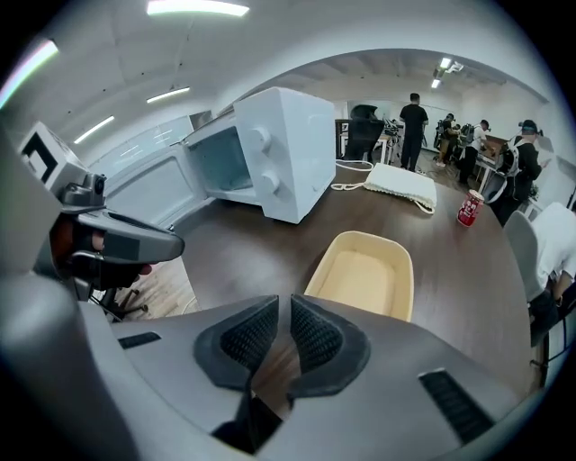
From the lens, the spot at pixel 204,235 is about 33 centimetres away.
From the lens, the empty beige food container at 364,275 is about 17 centimetres away.
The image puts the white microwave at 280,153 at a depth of 19 centimetres.
